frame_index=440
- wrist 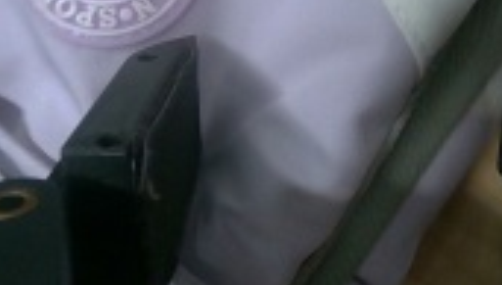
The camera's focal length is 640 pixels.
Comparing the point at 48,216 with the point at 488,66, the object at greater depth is the point at 488,66.
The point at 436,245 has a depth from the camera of 129 millimeters.
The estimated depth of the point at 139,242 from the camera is 75 millimeters.
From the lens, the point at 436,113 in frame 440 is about 122 millimeters away.
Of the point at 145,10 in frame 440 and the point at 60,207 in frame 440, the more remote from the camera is the point at 145,10 in frame 440.
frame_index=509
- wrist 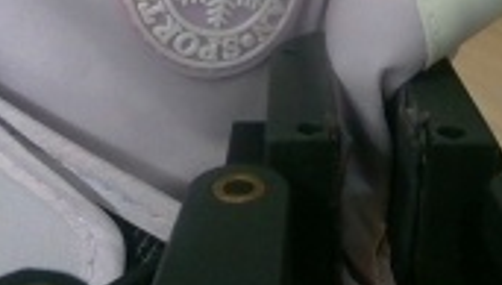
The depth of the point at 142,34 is 91 millimeters.
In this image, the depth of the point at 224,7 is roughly 91 millimeters.
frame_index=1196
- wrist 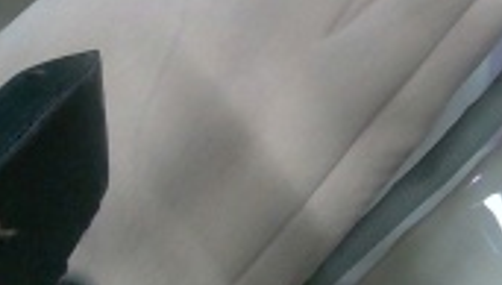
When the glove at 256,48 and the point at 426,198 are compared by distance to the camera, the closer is the glove at 256,48.
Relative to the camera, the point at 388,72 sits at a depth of 129 millimeters.
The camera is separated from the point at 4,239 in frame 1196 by 69 millimeters.
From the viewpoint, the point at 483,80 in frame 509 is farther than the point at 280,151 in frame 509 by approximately 202 millimeters.
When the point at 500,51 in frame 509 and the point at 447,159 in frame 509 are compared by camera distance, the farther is the point at 500,51 in frame 509.
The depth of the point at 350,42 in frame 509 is 90 millimeters.
